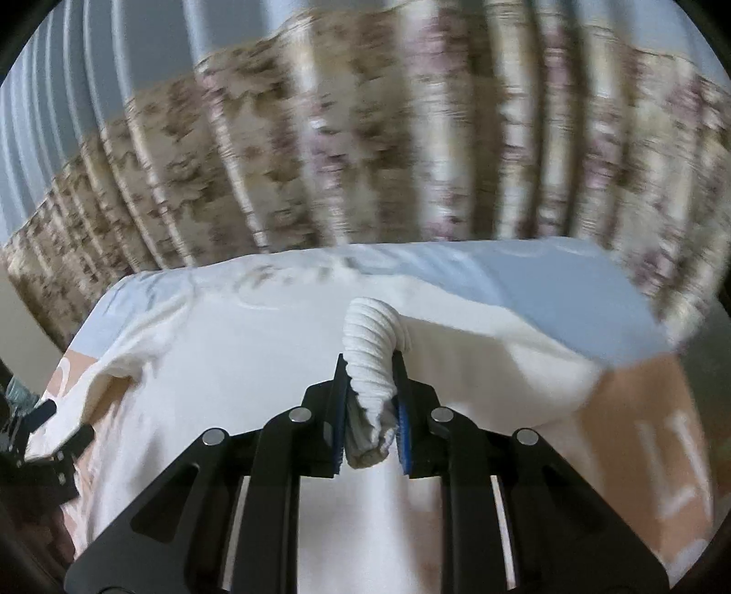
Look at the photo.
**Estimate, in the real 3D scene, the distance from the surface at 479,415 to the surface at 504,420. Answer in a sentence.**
It comes to 23 mm.

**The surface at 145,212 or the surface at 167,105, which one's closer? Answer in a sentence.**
The closer one is the surface at 167,105.

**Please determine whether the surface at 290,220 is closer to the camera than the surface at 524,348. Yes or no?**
no

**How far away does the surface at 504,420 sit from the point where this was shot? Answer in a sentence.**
The depth is 197 mm.

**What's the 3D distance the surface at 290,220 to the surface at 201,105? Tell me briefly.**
Around 388 mm, point to point.

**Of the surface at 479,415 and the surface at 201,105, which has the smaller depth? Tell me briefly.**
The surface at 479,415.

